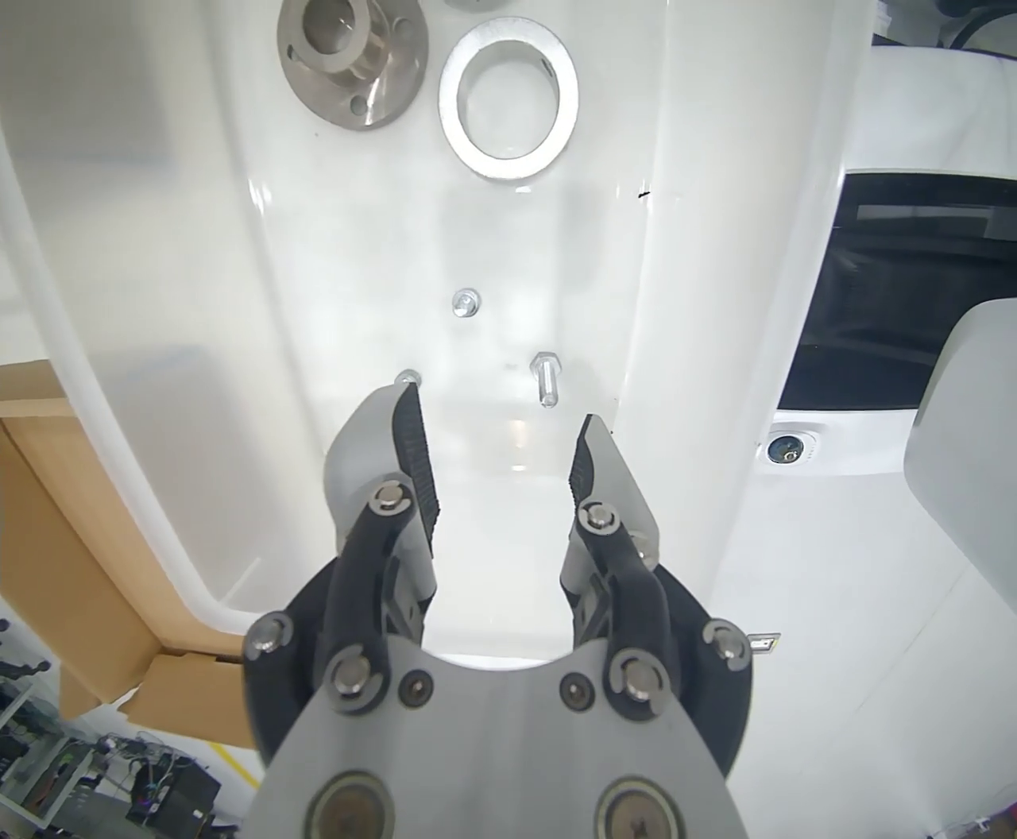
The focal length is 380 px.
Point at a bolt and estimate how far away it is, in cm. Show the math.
Location: (546, 376)
Opposite edges: (541, 352), (556, 404)
Span in the image = sqrt((556 - 541)^2 + (404 - 352)^2) = 54 px
Real span ≈ 2.7 cm
Distance from the camera = focal length * real span / span in the image = 380 * 2.7 / 54 = 19.0 cm
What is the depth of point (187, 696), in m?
0.324
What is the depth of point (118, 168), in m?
0.147
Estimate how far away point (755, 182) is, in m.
0.145
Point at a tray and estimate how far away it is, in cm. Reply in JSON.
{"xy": [517, 237], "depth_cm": 16.4}
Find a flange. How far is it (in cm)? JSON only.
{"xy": [350, 59], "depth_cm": 12.1}
